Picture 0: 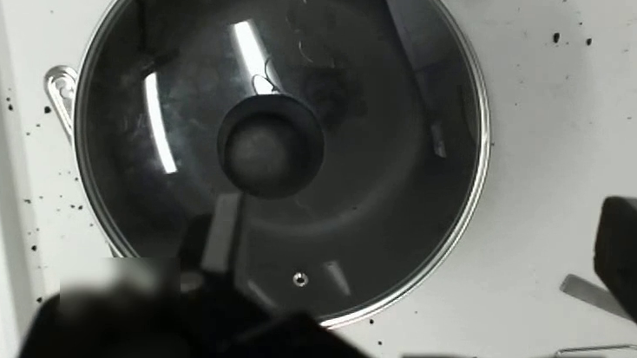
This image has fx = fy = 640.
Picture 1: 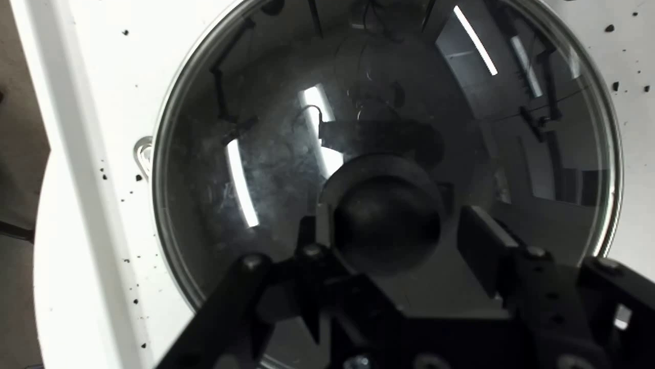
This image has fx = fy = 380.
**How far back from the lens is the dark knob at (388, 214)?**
approx. 15.7 centimeters

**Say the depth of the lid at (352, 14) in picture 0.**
approx. 44.2 centimeters

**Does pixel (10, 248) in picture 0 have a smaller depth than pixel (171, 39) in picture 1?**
no

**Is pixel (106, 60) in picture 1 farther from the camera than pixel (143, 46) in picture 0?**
no

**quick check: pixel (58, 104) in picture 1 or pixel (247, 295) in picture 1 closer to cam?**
pixel (247, 295) in picture 1

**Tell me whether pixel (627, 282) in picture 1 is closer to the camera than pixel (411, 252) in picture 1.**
yes

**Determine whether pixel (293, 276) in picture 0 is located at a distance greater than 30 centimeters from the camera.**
yes

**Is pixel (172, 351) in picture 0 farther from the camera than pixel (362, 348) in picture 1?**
yes

